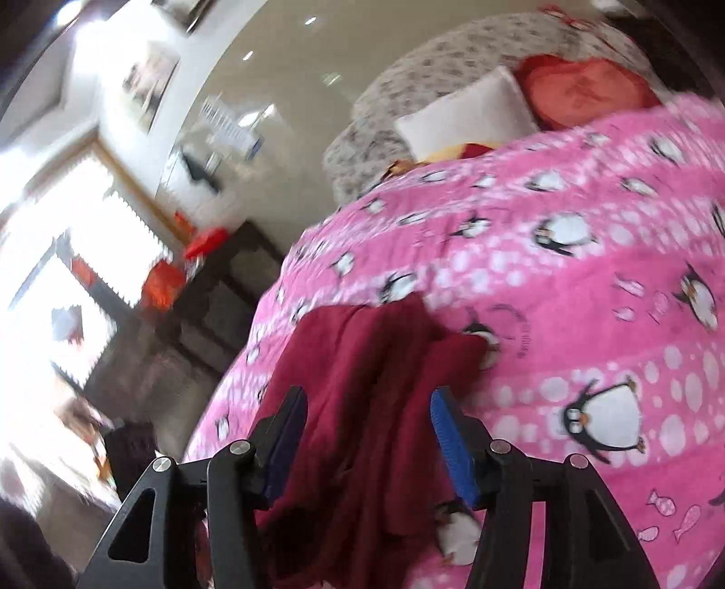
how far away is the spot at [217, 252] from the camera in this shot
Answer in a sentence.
The picture puts the spot at [217, 252] at a depth of 158.4 cm.
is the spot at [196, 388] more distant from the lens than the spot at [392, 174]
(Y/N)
Y
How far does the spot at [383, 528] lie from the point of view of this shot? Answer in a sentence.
The scene depth at the spot at [383, 528] is 13.2 cm.
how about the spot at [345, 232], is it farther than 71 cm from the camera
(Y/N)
N
